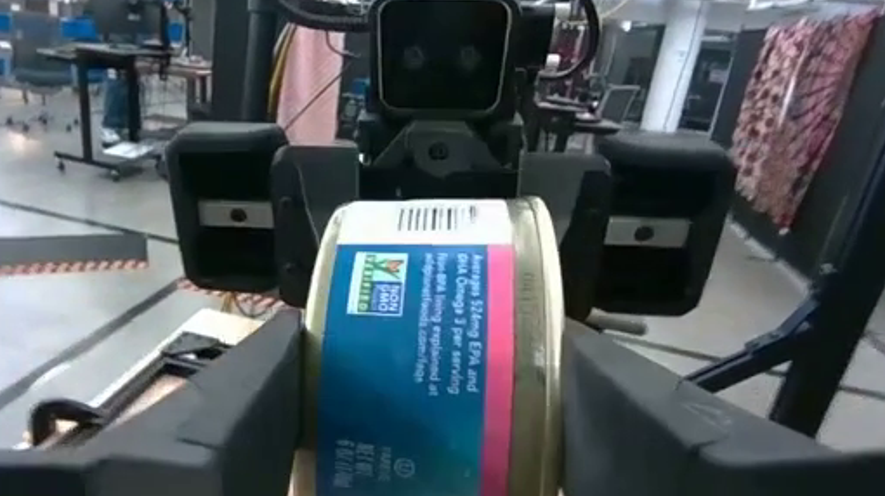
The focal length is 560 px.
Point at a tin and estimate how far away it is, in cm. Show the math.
Position in the image: (429, 453)
Endpoints: (306, 369), (557, 372)
Size in the image = √((557 − 306)² + (372 − 369)²) = 251 px
Real size ≈ 4.2 cm
Depth = focal length × real size ÷ size in the image = 560 × 4.2 ÷ 251 = 9.4 cm
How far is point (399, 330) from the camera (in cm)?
9.7
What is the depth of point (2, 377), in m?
2.011
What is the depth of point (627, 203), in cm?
18.4
